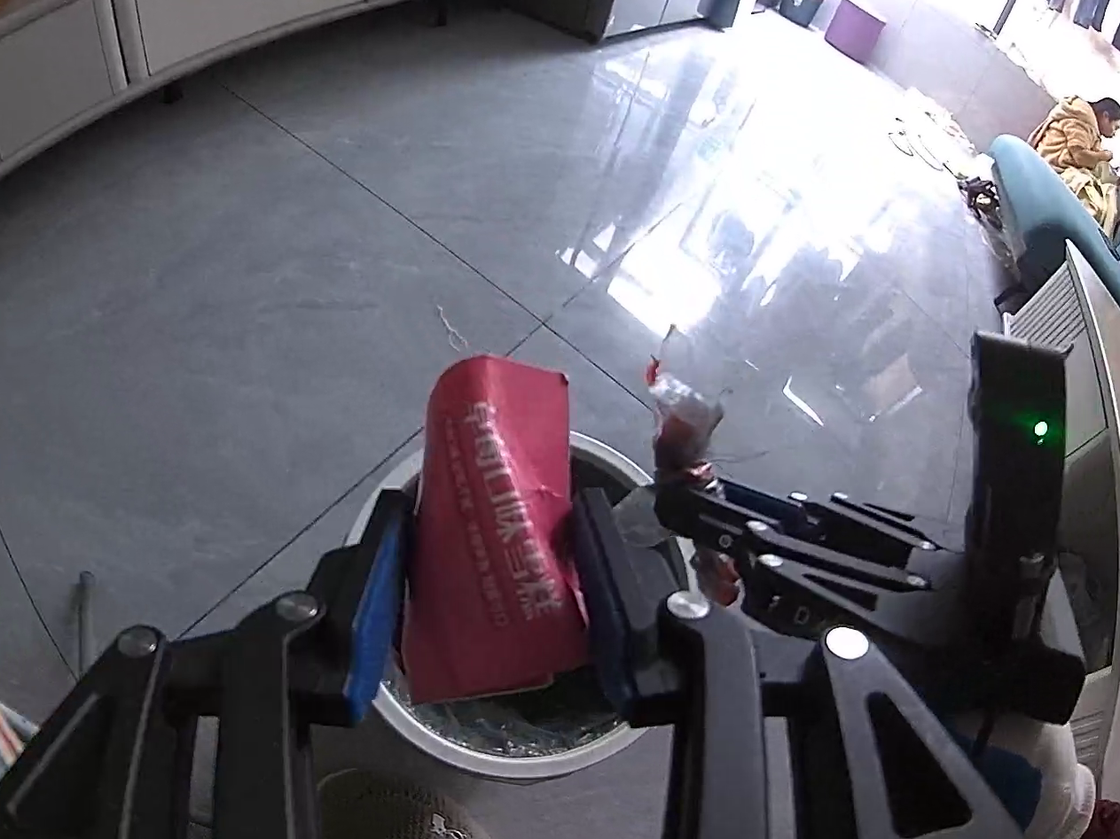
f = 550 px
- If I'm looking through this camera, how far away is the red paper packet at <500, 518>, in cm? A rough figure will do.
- 10 centimeters
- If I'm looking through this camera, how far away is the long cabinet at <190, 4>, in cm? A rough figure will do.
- 77 centimeters
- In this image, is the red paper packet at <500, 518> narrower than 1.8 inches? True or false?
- True
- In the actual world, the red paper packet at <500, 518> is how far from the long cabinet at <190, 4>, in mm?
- 1153 millimeters
